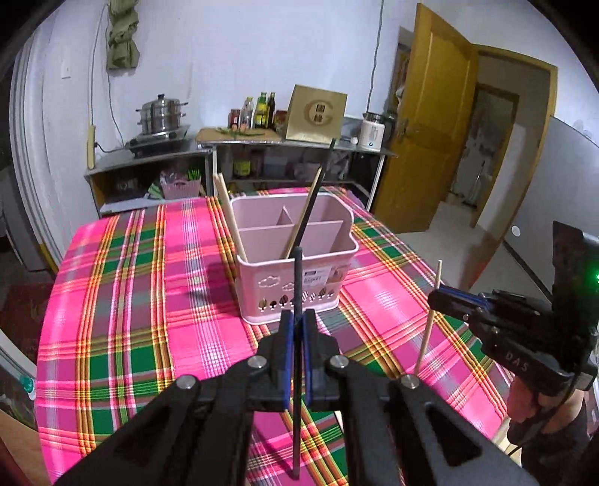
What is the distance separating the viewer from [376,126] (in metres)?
1.13

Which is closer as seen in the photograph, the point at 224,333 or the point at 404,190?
the point at 224,333

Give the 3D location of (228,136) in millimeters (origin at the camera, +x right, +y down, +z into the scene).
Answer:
(-347, -613, 1020)

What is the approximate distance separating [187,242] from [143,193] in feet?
3.26

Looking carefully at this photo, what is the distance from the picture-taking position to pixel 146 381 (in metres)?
0.20

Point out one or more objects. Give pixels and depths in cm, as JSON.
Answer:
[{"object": "counter", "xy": [168, 153], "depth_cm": 90.3}, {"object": "pink divided utensil basket", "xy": [252, 288], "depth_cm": 25.9}, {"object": "yellow door", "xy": [430, 131], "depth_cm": 131.1}, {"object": "black chopstick", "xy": [315, 189], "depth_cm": 24.9}]

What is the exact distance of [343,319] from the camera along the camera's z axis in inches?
12.70

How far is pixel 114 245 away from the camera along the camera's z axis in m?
0.37

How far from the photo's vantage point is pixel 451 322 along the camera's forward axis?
332 millimetres

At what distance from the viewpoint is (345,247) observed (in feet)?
0.99

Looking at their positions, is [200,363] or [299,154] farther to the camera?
[299,154]

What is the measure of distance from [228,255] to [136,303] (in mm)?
183

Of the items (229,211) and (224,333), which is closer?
(229,211)

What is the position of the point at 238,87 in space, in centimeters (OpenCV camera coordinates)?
(-37.2, -109.1, 115.5)

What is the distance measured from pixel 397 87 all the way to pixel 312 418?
1.98 m

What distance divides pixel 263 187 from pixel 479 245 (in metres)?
2.49

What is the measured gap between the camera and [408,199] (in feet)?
5.49

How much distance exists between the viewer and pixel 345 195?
67.7 cm
